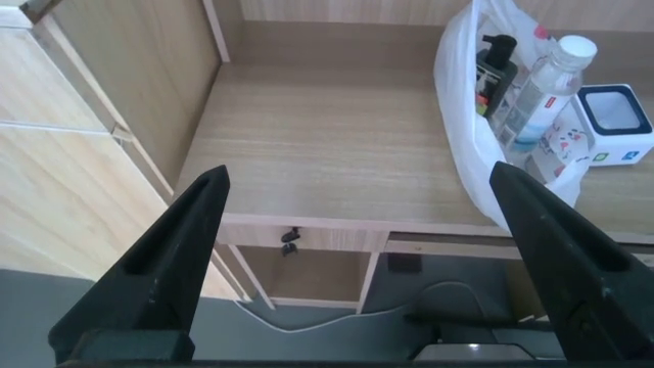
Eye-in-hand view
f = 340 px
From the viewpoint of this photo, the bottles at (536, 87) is 15 inches away.
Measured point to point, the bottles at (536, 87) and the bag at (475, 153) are 4 inches apart.
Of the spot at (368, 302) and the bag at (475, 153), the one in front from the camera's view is the bag at (475, 153).
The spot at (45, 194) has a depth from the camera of 22 inches.
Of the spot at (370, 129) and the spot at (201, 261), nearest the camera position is the spot at (201, 261).
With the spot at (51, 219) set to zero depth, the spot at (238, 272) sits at 10 inches.
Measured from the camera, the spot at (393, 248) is 22 inches away.
